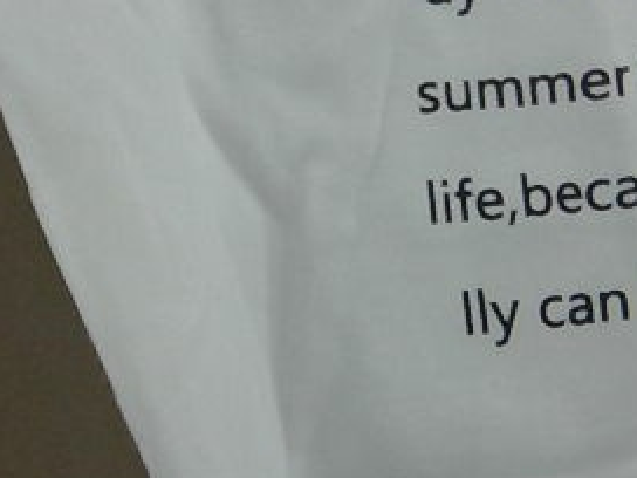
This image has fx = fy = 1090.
1. Depth estimate for the spot at pixel column 492, row 38, please.
226 mm or so.
2. Which lies at a shorter distance from the camera: the spot at pixel column 544, row 265 or the spot at pixel column 15, row 120?
Should be the spot at pixel column 15, row 120.
3. Would you say the spot at pixel column 535, row 101 lies more than 300 mm from where the camera is? Yes or no?
no
4. Is the camera more than 500 mm away from the spot at pixel column 319, row 399? Yes or no?
no
5. Along the viewing direction, how far away is the spot at pixel column 373, row 45?
220 mm, roughly.
6. Guess how far the spot at pixel column 366, row 176 is from the lens.
Approximately 219 mm.
